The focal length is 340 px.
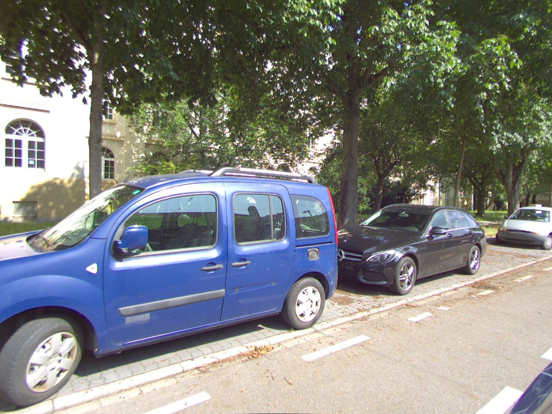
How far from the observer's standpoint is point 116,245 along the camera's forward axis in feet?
9.34

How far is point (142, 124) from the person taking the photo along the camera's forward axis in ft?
67.1

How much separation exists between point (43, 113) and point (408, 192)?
30.7 m

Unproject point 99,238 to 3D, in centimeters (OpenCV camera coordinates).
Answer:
(-143, 24, 277)

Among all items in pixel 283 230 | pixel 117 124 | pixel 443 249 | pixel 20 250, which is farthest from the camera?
pixel 117 124

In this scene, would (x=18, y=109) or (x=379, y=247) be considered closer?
(x=379, y=247)

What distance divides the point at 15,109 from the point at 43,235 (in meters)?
16.4

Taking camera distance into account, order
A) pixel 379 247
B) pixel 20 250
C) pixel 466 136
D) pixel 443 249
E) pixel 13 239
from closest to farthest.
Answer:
pixel 20 250 < pixel 13 239 < pixel 379 247 < pixel 443 249 < pixel 466 136

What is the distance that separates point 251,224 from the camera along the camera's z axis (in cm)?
473

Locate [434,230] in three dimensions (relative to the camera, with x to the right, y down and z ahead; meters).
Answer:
(2.99, 0.43, 6.43)

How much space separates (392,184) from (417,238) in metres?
30.0

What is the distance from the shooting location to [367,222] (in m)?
7.56

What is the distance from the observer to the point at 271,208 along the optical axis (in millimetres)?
3801

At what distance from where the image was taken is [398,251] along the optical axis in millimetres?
5694

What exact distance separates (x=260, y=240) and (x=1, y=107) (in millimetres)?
17311

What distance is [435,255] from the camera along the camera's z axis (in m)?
6.35

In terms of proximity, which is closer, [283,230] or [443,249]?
[283,230]

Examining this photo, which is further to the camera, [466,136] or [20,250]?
[466,136]

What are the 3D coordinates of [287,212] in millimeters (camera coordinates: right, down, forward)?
(135, 56, 3967)

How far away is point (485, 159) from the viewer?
24281mm

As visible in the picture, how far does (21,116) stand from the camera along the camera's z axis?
51.5ft

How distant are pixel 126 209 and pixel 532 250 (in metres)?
12.6

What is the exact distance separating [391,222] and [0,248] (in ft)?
23.9
